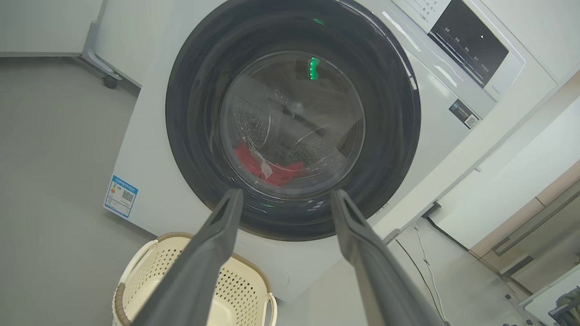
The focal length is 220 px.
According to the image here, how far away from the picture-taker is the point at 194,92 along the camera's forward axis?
41.5 centimetres

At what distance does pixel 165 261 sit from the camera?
514mm

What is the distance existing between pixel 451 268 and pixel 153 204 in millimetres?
2568

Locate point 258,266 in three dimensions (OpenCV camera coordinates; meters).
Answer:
(-0.086, 0.256, 0.604)

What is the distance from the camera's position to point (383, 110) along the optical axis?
0.401m

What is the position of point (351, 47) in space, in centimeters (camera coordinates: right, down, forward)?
(10.4, -21.5, 37.0)

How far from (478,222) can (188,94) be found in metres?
3.696

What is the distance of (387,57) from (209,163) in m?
0.381

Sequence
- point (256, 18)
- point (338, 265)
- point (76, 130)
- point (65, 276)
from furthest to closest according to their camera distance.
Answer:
point (338, 265)
point (76, 130)
point (65, 276)
point (256, 18)

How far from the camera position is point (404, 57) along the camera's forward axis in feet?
1.173

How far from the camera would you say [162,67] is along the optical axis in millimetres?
419

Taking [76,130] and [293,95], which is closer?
[293,95]

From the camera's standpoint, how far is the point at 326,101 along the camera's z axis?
46.2 centimetres

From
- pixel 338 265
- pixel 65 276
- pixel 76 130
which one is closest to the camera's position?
pixel 65 276

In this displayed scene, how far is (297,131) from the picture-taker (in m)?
0.510

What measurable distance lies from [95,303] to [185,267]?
55.4cm

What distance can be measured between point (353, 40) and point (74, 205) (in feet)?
2.438

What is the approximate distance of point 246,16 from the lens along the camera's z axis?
363mm

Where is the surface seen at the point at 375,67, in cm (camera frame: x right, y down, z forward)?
(14.5, -18.1, 37.3)

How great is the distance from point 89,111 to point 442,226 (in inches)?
147.11

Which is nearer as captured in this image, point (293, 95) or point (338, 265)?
point (293, 95)

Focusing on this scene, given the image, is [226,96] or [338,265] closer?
[226,96]

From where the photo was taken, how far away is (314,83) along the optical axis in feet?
1.477
